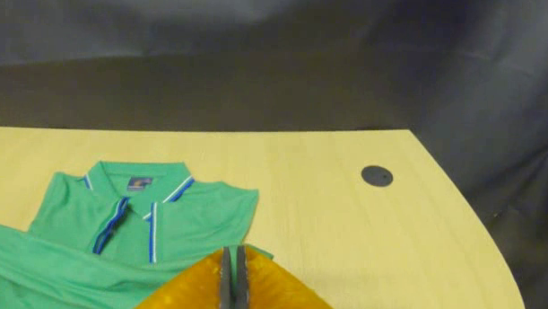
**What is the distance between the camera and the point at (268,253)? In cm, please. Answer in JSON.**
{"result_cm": 32}

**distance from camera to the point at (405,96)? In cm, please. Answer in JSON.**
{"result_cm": 50}

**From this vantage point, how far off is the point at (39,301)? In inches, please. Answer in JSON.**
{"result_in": 7}

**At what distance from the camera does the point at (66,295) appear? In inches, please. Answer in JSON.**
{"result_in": 8}

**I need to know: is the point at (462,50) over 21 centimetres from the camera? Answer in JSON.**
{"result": true}

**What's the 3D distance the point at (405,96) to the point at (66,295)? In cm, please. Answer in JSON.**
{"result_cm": 62}

